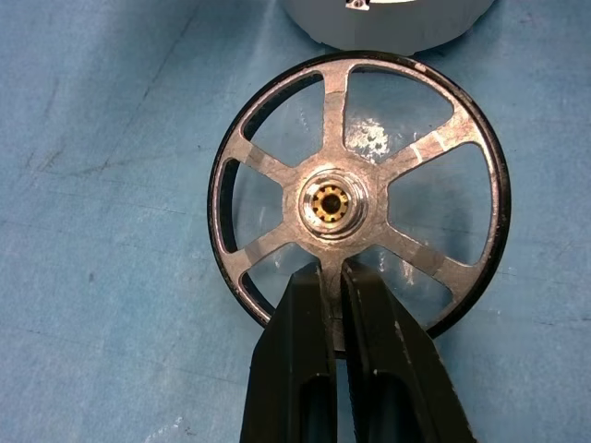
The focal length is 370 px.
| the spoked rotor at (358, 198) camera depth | 9.5 centimetres |
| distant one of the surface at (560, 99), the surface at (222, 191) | The surface at (560, 99) |
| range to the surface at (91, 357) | 13.3 centimetres |
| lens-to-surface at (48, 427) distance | 13.0 centimetres |
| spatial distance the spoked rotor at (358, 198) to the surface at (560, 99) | 9.6 centimetres |
